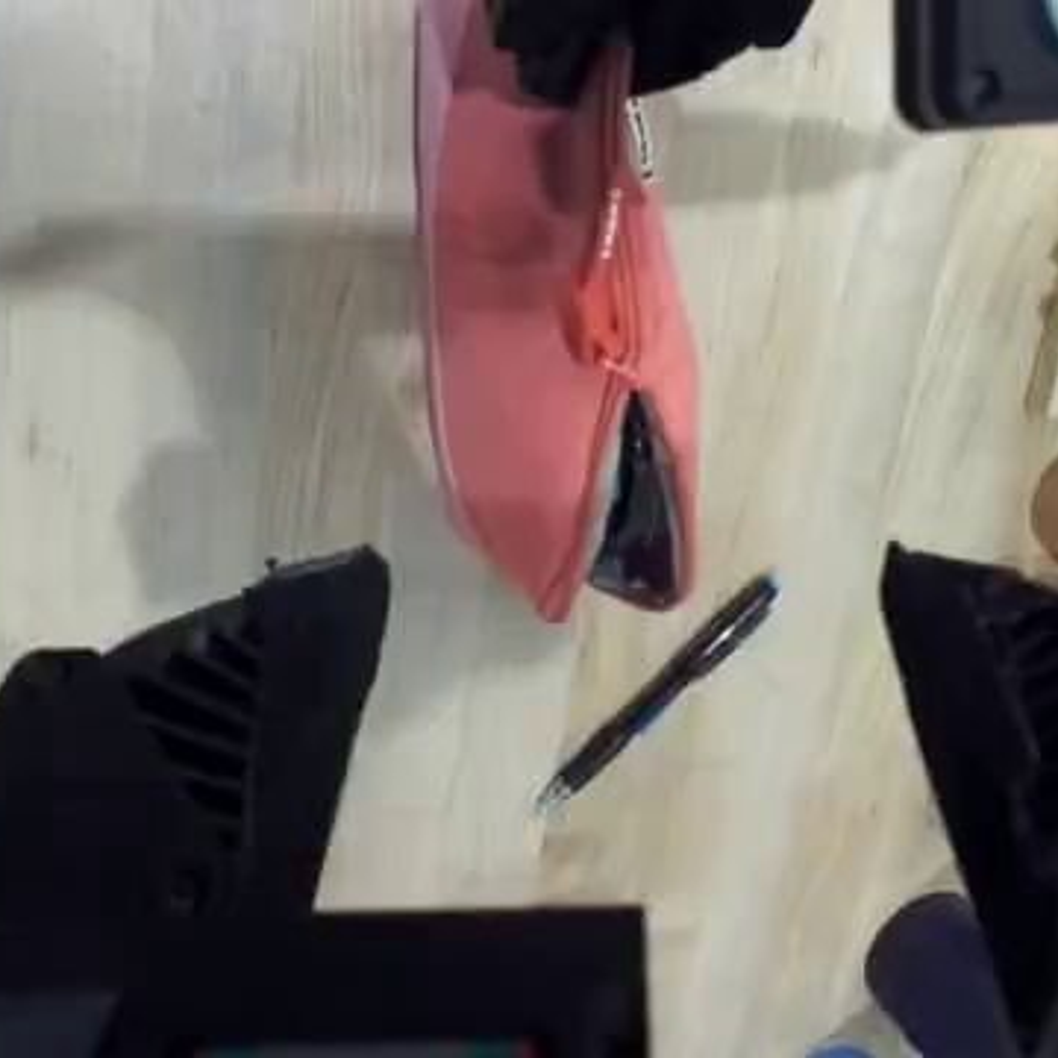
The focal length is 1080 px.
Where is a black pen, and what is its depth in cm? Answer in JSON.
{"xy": [656, 692], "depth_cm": 47.9}
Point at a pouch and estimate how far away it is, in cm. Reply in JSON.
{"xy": [545, 351], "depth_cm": 35.1}
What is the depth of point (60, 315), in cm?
36.1
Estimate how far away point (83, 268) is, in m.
0.360
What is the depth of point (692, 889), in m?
0.524
